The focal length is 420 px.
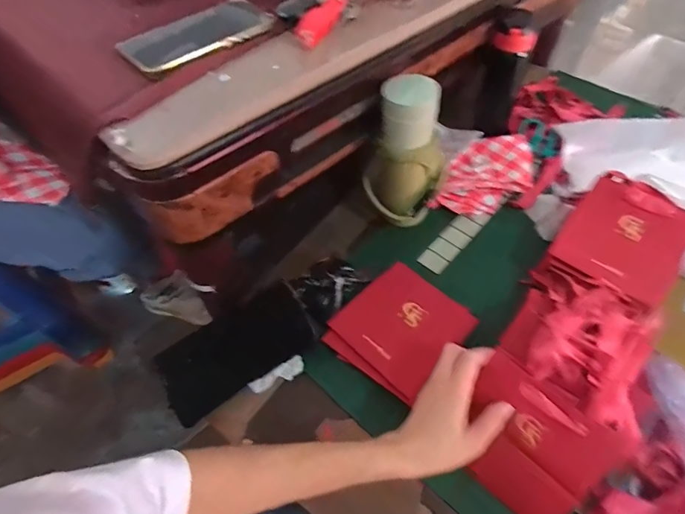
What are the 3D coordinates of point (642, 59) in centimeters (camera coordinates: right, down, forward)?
(91.6, -60.1, 124.3)

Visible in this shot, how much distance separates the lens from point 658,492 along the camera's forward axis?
40.7 centimetres

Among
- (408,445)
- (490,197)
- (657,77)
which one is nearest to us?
(408,445)

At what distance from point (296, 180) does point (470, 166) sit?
0.338 m

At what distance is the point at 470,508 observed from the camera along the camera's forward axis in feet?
1.683

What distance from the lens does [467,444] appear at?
0.389m

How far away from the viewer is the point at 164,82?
438 mm

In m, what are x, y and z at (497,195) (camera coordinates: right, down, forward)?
(0.252, -0.099, 0.668)

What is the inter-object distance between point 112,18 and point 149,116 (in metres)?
0.671

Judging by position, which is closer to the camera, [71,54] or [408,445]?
[408,445]

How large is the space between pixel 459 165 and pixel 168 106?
0.470m

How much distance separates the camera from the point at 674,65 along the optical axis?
1.205 metres

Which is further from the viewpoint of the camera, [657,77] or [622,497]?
[657,77]

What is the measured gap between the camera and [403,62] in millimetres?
541

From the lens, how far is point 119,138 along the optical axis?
0.383 metres

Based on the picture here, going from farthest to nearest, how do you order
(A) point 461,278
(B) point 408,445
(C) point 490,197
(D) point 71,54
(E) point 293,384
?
(D) point 71,54 > (C) point 490,197 > (A) point 461,278 > (E) point 293,384 > (B) point 408,445

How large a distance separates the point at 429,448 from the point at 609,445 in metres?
0.168

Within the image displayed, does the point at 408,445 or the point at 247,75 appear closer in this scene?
the point at 408,445

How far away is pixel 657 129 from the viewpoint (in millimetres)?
678

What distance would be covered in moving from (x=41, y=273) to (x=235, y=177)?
2.496ft

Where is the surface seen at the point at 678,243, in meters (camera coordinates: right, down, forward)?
(0.428, -0.017, 0.517)

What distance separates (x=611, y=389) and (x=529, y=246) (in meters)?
0.290

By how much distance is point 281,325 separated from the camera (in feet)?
2.405
